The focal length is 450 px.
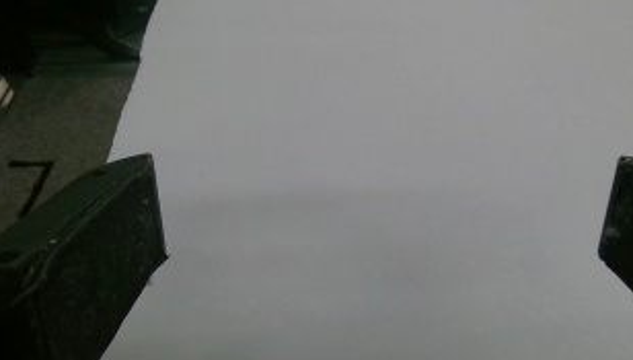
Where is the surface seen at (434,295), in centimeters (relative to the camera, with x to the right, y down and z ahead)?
(4.0, 3.8, 14.9)

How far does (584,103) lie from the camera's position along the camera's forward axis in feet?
0.702

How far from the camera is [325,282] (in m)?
0.152

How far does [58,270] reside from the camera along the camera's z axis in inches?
2.48

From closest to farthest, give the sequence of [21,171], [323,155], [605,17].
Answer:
[323,155] → [605,17] → [21,171]

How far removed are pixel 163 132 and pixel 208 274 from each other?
0.247 ft

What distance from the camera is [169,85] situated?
0.219 meters

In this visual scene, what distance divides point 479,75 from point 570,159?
65 millimetres

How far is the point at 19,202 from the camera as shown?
3.540ft

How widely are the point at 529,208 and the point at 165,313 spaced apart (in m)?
0.138

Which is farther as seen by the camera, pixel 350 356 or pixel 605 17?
pixel 605 17

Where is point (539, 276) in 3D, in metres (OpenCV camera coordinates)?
(0.078, 0.034, 0.153)

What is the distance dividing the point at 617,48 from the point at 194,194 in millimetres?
246

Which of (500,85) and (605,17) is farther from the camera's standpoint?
(605,17)

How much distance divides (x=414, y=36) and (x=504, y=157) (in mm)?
99

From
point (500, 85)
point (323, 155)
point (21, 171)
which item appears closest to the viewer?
point (323, 155)

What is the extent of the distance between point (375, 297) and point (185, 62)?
15.6 cm

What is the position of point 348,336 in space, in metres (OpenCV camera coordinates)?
(0.010, 0.049, 0.140)

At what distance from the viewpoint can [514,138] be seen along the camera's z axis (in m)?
0.198

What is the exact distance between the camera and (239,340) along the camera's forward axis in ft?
0.459

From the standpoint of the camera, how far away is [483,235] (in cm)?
16.4

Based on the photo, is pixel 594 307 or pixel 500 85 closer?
pixel 594 307

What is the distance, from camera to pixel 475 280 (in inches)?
6.00
